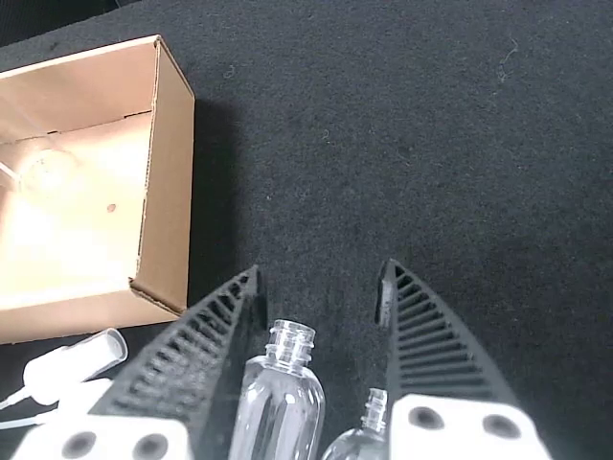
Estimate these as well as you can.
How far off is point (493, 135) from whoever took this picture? Depth: 23.6 centimeters.
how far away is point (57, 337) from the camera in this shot About 24.6 centimeters.
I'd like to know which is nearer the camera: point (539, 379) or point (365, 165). Point (539, 379), by the look of it.
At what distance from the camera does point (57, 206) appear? I'd say 28.5 centimeters.
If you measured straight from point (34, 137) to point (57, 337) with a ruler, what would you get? That's roughly 14.9 centimeters.
